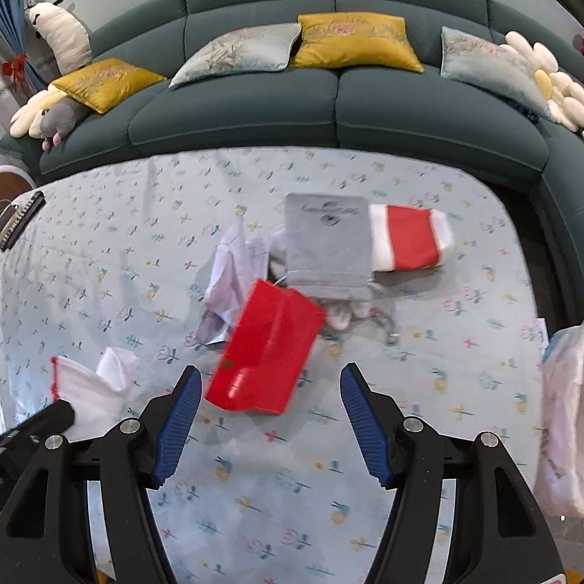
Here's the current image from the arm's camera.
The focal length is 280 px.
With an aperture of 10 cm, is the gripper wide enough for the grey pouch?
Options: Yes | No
Yes

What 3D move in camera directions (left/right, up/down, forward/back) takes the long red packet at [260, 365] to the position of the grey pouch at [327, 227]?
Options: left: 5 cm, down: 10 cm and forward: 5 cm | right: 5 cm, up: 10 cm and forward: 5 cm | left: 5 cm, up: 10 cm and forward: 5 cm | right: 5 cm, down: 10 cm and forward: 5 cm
right: 5 cm, up: 10 cm and forward: 5 cm

